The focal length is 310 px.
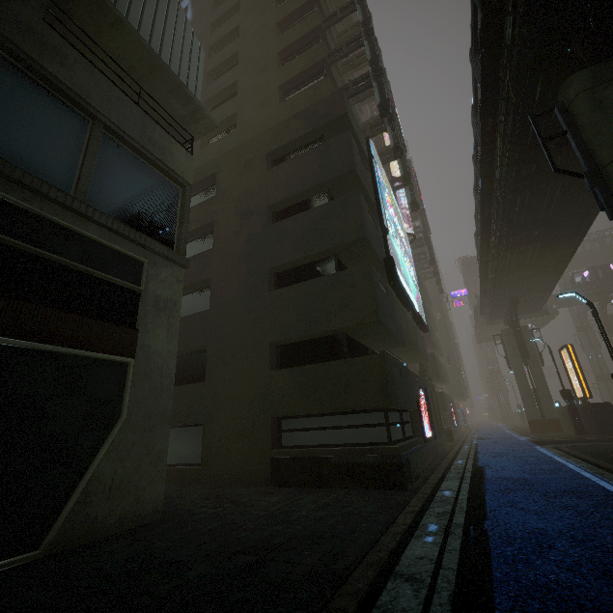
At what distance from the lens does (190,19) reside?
2681 centimetres

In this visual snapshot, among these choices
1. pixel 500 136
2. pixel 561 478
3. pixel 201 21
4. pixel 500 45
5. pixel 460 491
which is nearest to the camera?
pixel 460 491

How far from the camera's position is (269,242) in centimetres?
1250

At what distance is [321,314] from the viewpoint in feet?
34.1

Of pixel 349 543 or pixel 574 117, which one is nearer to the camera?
pixel 349 543

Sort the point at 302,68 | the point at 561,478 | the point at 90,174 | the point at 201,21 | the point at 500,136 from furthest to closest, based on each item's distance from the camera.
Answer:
1. the point at 201,21
2. the point at 302,68
3. the point at 500,136
4. the point at 561,478
5. the point at 90,174

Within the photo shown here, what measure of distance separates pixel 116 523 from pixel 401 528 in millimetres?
5192

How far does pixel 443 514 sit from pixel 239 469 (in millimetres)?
6573

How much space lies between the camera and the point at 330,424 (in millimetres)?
9645

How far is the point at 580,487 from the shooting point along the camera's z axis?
23.4ft

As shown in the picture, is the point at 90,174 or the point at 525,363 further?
the point at 525,363

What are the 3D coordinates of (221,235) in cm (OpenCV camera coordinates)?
(-388, -326, 1407)

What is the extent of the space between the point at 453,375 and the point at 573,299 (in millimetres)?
24719

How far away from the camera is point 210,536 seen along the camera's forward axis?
523 cm

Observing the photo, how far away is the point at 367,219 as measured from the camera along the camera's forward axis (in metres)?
11.4

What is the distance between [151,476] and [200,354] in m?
7.05

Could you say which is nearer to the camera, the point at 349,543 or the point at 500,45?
the point at 349,543

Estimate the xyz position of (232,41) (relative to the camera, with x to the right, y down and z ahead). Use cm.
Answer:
(-560, -1994, 2322)

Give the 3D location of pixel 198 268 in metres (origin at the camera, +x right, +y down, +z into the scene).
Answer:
(-4.96, -1.73, 14.13)

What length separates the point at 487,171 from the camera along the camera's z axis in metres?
13.9

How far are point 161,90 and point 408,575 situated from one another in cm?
1306

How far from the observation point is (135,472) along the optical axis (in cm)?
630

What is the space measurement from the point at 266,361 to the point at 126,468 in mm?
5346
